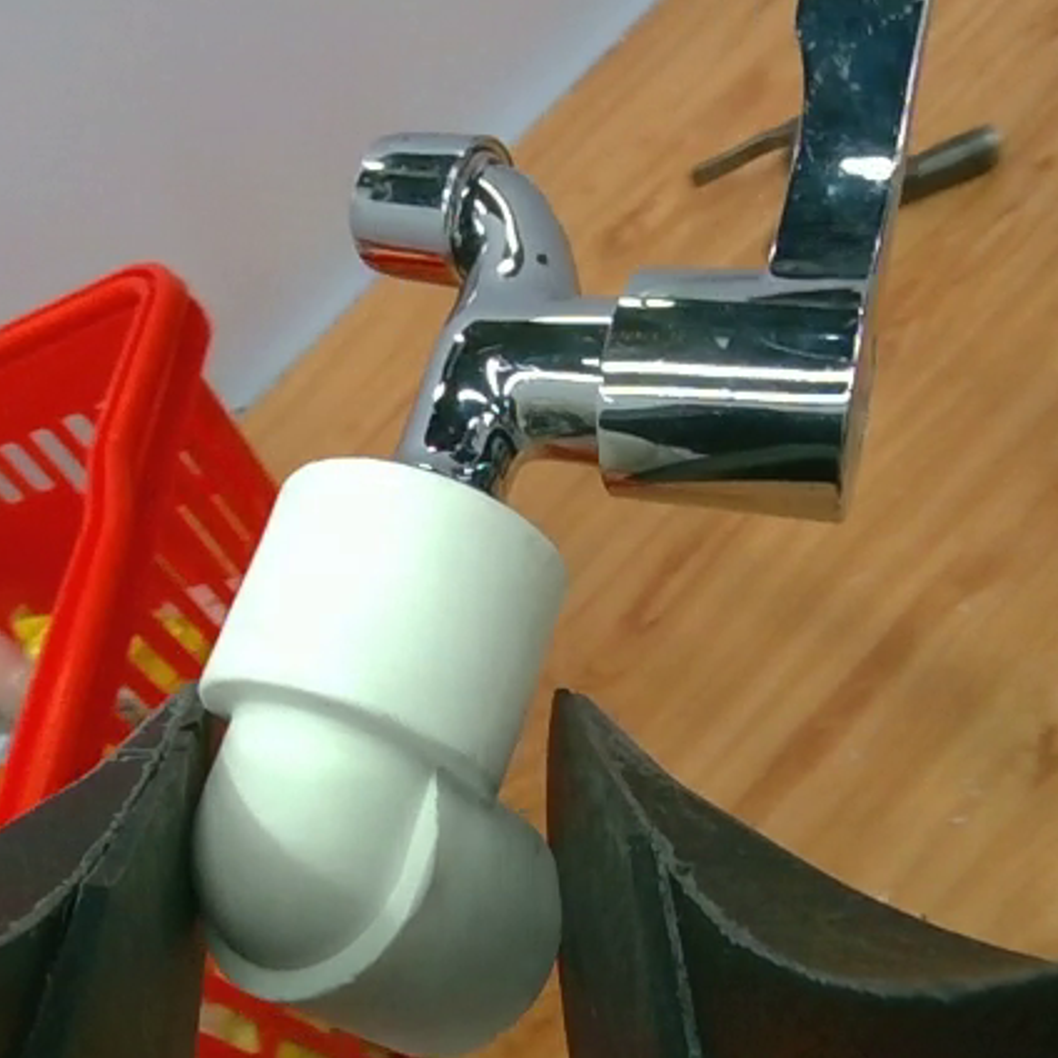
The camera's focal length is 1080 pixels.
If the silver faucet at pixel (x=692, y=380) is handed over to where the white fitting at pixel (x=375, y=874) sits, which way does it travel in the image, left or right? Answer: left
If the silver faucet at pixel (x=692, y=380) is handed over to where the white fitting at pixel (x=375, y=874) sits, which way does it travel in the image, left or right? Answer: left
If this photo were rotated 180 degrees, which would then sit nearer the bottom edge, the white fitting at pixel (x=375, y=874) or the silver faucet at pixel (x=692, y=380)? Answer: the silver faucet
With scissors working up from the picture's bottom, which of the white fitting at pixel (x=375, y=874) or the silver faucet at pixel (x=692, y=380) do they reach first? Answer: the white fitting
